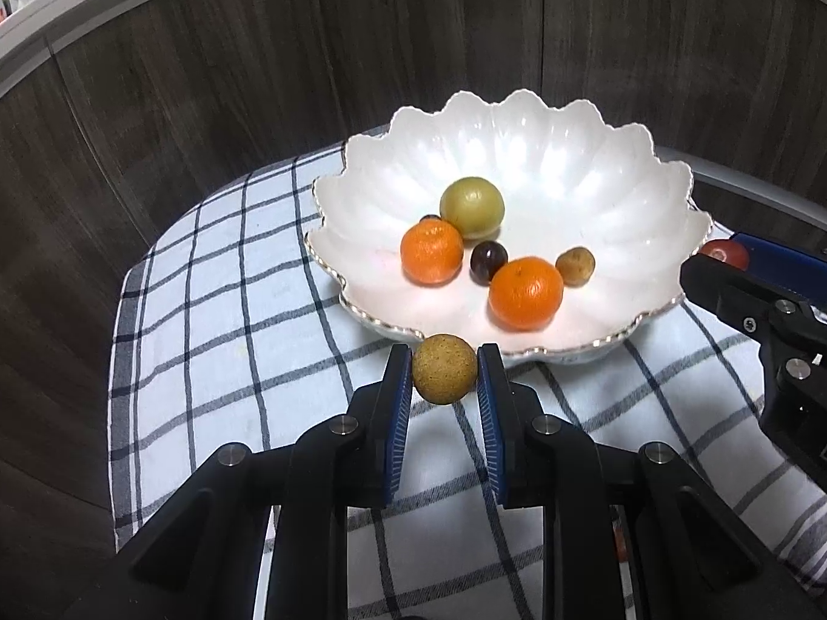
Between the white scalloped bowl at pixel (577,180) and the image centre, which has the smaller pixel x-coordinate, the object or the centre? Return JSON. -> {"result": "the centre"}
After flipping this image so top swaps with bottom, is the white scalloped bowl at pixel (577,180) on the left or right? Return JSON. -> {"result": "right"}
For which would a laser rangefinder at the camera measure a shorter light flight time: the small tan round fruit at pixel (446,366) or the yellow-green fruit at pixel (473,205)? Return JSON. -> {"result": "the small tan round fruit"}
